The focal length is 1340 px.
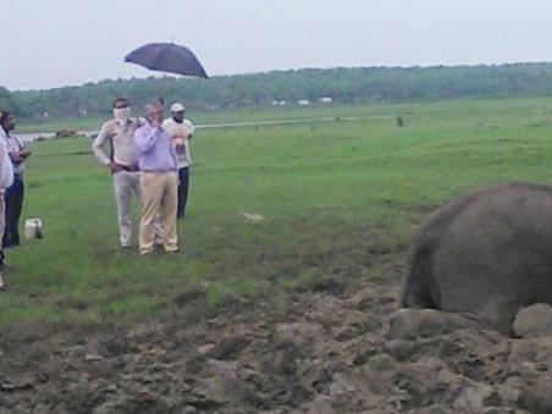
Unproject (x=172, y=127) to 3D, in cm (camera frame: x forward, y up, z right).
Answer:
(1777, 105, -137)

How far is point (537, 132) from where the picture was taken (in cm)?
4199

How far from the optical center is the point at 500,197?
8125 mm

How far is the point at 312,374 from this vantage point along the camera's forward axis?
7925mm

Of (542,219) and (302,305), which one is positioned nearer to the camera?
(542,219)

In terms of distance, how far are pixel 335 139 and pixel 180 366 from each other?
119ft

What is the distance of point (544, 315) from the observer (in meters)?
7.79

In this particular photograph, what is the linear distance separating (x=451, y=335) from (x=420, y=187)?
644 inches

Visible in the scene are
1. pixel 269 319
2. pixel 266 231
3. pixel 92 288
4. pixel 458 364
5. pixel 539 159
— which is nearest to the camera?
pixel 458 364

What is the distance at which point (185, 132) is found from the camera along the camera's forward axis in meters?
17.9

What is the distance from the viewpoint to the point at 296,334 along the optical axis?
31.7 ft

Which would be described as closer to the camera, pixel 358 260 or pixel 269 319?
pixel 269 319

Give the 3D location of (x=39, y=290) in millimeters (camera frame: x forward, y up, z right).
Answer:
(13028, -806, -2295)

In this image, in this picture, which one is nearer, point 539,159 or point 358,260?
point 358,260

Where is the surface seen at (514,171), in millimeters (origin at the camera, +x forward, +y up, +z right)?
(27427, 725, 4890)

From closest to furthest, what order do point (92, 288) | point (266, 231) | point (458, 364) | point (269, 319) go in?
point (458, 364) < point (269, 319) < point (92, 288) < point (266, 231)

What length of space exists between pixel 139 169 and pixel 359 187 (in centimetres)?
966

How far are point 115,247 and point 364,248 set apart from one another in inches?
118

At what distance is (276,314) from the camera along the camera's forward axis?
37.2 ft

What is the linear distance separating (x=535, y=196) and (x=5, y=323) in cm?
512

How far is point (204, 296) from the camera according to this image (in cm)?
1244

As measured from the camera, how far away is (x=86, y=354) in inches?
387

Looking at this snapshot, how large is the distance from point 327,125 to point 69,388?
54959 mm
